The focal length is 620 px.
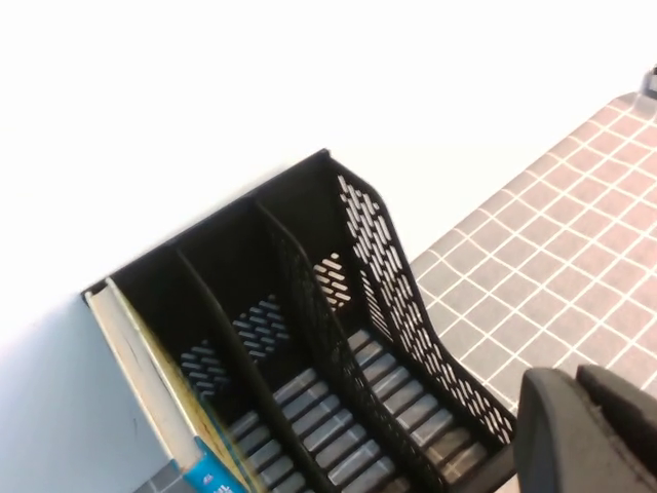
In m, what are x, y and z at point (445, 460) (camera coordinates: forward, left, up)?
(0.659, -0.127, -0.217)

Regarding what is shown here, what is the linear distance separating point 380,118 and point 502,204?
358mm

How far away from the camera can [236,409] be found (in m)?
0.704

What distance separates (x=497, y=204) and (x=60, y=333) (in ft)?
2.078

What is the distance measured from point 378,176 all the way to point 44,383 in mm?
381

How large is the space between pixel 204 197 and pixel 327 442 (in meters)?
0.320

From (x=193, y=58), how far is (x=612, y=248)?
610mm

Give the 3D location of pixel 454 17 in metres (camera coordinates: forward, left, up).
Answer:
(0.615, -0.127, 0.234)

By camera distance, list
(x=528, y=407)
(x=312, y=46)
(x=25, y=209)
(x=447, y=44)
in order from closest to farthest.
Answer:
(x=528, y=407) → (x=25, y=209) → (x=312, y=46) → (x=447, y=44)

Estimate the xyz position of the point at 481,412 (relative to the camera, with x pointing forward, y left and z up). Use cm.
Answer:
(62.5, -15.8, -15.8)

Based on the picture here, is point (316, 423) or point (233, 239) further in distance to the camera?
point (316, 423)

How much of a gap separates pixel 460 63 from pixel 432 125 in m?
0.070

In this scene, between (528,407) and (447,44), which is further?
(447,44)

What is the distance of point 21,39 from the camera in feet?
1.234

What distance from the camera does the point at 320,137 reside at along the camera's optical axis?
585mm

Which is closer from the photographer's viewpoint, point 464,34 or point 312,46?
point 312,46

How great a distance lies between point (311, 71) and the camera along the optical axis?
0.534 m

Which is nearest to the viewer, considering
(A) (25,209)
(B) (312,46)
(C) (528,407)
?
(C) (528,407)

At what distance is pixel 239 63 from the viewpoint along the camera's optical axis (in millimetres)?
483

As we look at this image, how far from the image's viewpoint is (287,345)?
702 millimetres

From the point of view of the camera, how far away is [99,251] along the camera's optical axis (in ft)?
1.615

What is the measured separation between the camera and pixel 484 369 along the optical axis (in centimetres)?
72.8

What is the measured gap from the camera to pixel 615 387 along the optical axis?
100 millimetres
